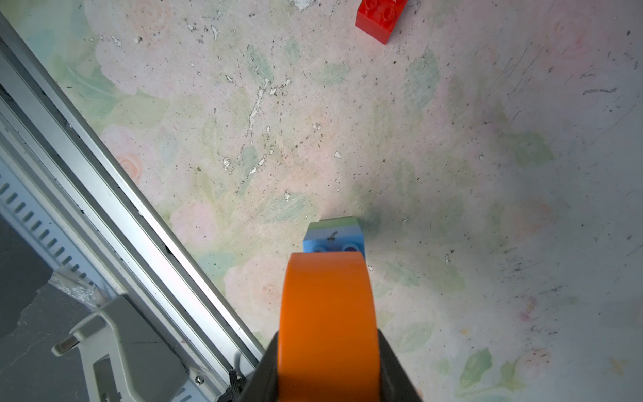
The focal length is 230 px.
So how far away from us is the point at (490, 267) in this picture?
a: 0.38 m b: 0.24 m

b

How far does the camera sit from the point at (174, 106)?
a: 0.45 m b: 0.22 m

b

Would you say the point at (549, 23) sits under 0.51 m away from the camera?
a: Yes b: No

a

Tell me the distance from the viewpoint to the point at (152, 195).
a: 0.44 m b: 0.24 m

b

Estimate depth: the point at (498, 85).
a: 0.04 m b: 0.07 m c: 0.12 m d: 0.22 m

d

how far away is the point at (498, 85) from the point at (490, 267)
a: 0.28 m b: 0.17 m

b

